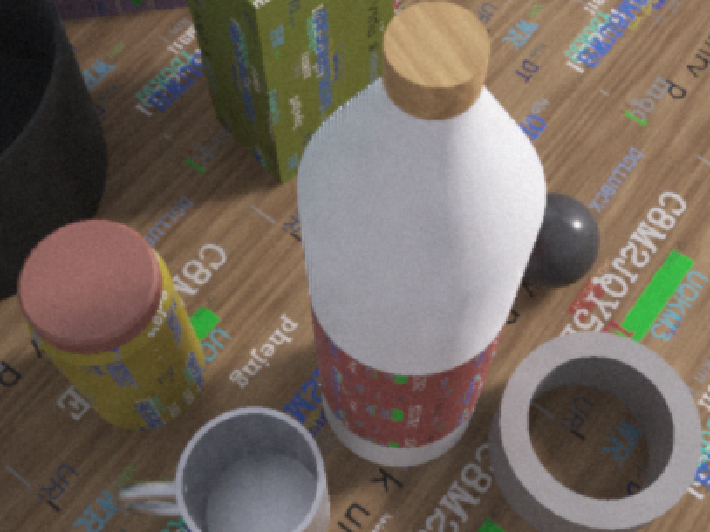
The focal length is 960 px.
### does the bottle located at column 416, row 238 exceed 0.1 metres in distance from the camera
A. Yes
B. No
A.

### Let me know the depth of the jar located at column 112, row 323.
A. 0.424 metres
B. 0.893 metres
A.

### Checking: how far is pixel column 485, row 93 from my camera right now?
A. 0.535 metres
B. 0.294 metres
B.

### How far away from the viewer does the mug located at column 245, row 492 sit?
A. 0.753 metres
B. 0.519 metres
C. 1.092 metres
D. 0.358 metres
B.

### Checking: how far is the bottle located at column 416, row 238 from the mug located at column 245, row 492?
A. 0.084 metres
B. 0.047 metres
C. 0.264 metres
D. 0.149 metres
C.

